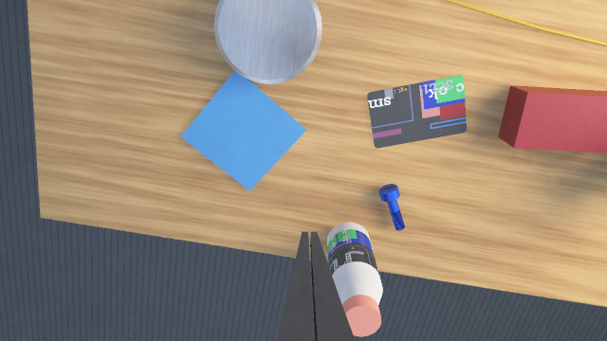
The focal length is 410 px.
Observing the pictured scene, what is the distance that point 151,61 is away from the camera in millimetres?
366

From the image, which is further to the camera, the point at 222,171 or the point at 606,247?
the point at 606,247

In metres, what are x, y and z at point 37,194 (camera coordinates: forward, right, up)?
(1.390, -0.891, -0.081)

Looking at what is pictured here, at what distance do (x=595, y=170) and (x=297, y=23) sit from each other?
1.039 feet

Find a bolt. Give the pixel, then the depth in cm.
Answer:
(393, 205), 39.9 cm

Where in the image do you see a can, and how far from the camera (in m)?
[268,37], 0.324 m

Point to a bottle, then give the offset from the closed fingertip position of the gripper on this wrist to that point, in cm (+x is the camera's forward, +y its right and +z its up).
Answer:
(356,277), offset (19.0, 4.1, -6.3)

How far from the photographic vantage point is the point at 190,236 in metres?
0.431

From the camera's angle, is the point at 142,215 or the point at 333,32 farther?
the point at 142,215

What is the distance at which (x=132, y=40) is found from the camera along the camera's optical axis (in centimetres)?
36.0

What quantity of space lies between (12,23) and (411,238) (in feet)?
4.301

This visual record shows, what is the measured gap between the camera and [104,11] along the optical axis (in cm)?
35.2

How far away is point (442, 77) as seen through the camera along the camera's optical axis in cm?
36.8

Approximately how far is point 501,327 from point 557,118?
4.855 ft

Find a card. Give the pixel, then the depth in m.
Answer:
(417, 112), 0.379 m

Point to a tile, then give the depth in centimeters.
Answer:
(243, 131), 38.6 centimeters

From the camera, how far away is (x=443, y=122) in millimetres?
383

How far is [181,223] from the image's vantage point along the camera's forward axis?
42.5 centimetres

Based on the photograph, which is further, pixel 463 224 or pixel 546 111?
pixel 463 224

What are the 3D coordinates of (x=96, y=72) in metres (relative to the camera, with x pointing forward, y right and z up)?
(0.370, -0.185, 0.088)

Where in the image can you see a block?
(555,119)

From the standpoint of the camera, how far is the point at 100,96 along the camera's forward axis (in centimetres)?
37.8

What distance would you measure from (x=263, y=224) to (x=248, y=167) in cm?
6.5
